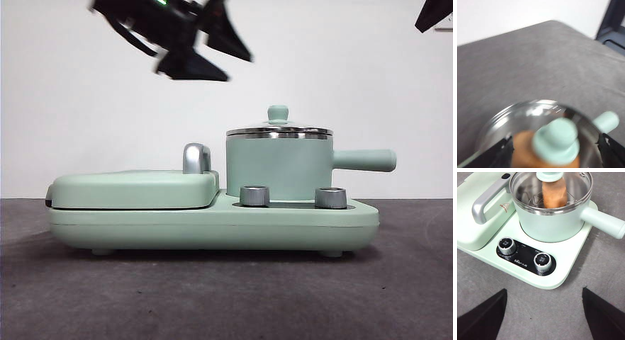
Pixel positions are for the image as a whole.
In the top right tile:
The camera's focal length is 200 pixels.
**Before grasping the knob @ 557,141, what lateral and vertical alignment move is needed?**
left 0.0 in; down 1.7 in

**how far is the knob @ 557,141 in front of gripper along the direction its pointing**
approx. 2.6 in

